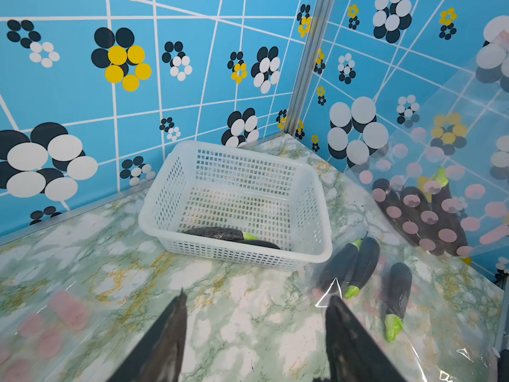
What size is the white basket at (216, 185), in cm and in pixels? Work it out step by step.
Actual span ≈ 36.1 cm
Edges: (148, 191), (329, 220)
Apparent span = √((329 - 148)² + (220 - 191)²) = 183 px
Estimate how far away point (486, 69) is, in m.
0.55
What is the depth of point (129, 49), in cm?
47.8
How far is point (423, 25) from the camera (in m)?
0.62
